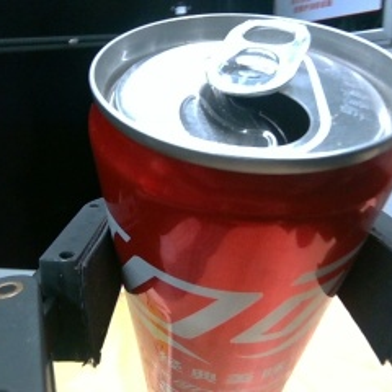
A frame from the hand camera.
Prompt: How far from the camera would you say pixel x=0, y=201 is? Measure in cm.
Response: ~85.5 cm

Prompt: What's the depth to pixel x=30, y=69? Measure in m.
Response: ~0.828 m

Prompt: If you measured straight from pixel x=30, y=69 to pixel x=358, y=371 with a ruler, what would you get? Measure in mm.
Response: ~869 mm

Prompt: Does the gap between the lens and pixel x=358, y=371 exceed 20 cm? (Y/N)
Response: Y

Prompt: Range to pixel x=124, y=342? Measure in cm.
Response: ~48.1 cm

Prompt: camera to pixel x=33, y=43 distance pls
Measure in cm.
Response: ~81.6 cm

